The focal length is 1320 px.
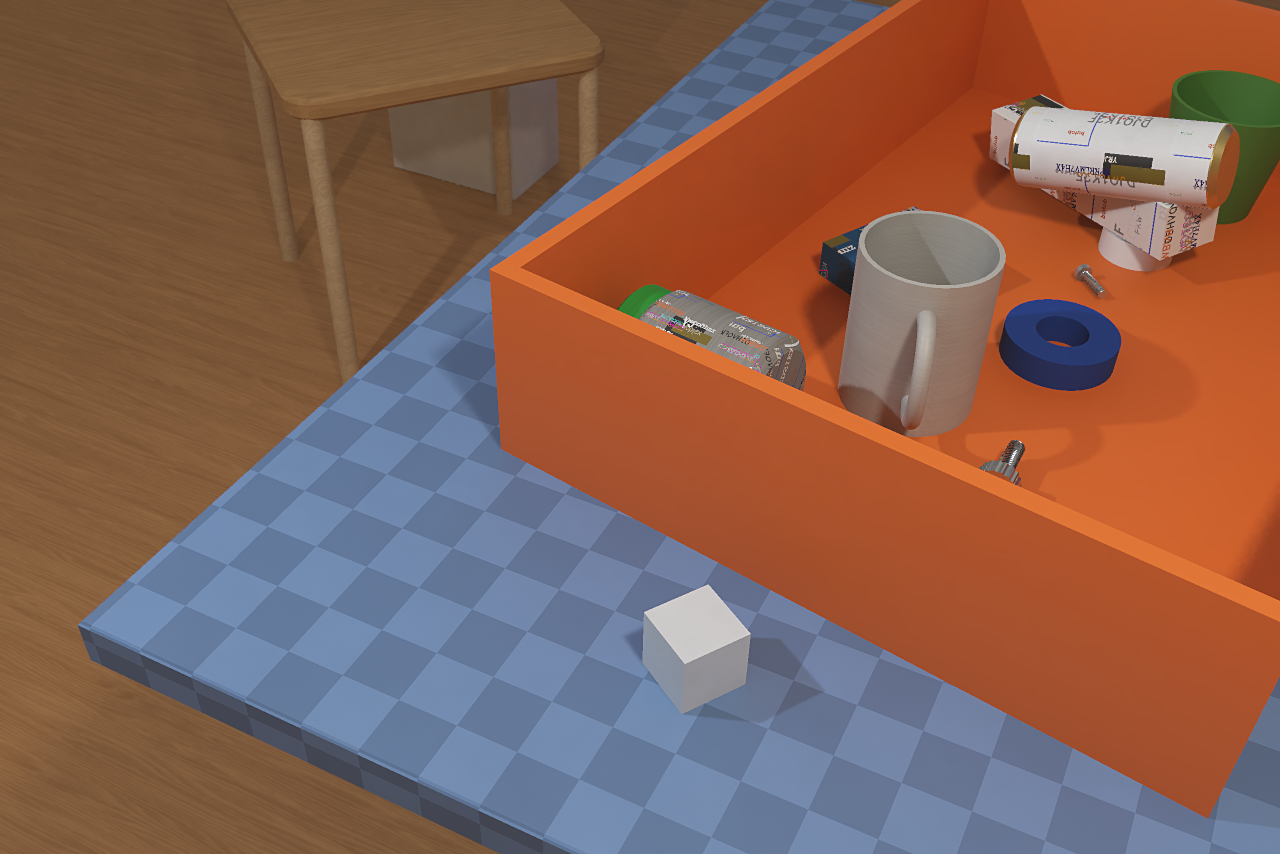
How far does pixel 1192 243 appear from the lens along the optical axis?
0.87 m

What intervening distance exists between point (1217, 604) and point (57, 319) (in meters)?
1.93

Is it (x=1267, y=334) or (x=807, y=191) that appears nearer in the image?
(x=1267, y=334)

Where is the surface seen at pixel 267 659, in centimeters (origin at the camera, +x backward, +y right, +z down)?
(-62.7, -17.6, 11.0)

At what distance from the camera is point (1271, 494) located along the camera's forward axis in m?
0.72

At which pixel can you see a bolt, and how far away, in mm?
(1089,279), 873 mm

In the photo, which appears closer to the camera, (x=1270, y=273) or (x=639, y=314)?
(x=639, y=314)

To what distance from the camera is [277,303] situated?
210.4cm

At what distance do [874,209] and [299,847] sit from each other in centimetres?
88.1

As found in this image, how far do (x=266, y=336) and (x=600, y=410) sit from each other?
1.48 metres

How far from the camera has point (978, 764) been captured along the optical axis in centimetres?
58.8

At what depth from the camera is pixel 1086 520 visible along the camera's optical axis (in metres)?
0.54

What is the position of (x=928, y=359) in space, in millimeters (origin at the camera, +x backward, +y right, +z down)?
(-684, 149, -35)

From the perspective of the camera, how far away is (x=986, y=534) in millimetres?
561

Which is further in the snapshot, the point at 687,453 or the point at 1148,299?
the point at 1148,299

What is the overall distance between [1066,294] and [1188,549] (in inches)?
9.31

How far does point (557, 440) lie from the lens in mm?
710

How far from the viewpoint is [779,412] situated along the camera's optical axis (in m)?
0.60

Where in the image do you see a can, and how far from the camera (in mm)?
(1125, 156), 835 mm
